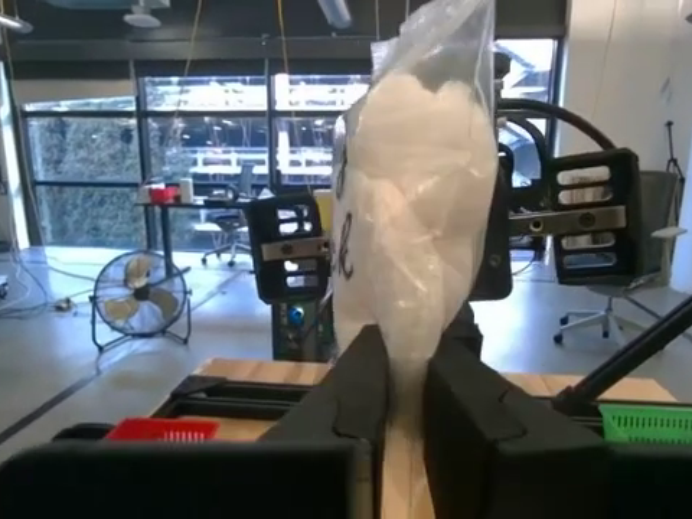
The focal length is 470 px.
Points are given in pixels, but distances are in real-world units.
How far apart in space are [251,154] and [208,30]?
1184 mm

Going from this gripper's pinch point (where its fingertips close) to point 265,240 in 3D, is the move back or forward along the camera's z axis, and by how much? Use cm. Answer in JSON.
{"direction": "forward", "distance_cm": 13.9}

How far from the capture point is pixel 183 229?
4.716m

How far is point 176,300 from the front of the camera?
3.300 metres

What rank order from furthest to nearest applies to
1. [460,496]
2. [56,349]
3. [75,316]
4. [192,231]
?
[192,231] → [75,316] → [56,349] → [460,496]

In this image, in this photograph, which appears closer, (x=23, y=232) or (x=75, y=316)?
(x=75, y=316)

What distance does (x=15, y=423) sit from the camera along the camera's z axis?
7.256 ft

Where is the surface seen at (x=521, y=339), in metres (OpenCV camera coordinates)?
(1.211, 0.553, 3.172)

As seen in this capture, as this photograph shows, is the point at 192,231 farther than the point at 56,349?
Yes

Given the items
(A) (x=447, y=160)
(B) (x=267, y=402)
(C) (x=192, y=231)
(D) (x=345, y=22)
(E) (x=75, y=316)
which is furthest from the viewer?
(C) (x=192, y=231)

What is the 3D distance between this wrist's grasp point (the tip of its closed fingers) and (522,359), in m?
3.036

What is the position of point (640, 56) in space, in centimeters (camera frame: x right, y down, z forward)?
(248.8, -170.8, 383.0)

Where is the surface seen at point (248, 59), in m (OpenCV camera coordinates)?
(-0.902, -1.861, 4.391)

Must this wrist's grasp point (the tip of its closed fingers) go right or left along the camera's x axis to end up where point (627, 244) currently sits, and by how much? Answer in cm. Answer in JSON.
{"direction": "right", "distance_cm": 10.7}

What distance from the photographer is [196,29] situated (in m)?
4.370

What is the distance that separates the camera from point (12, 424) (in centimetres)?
221.1

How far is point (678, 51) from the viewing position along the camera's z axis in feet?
12.453

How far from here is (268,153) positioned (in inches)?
178.54

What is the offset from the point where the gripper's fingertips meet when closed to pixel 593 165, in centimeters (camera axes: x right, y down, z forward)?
(9.0, -6.0, 8.3)

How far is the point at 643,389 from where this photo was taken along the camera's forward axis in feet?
2.349

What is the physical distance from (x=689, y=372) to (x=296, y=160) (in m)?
3.506

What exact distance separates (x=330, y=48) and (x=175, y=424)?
14.094 ft

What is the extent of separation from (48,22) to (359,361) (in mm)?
5720

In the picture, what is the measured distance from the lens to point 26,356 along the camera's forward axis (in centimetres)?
297.2

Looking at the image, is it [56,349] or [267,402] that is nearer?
[267,402]

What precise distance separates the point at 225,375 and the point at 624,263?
0.689 m

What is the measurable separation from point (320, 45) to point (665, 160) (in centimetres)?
324.1
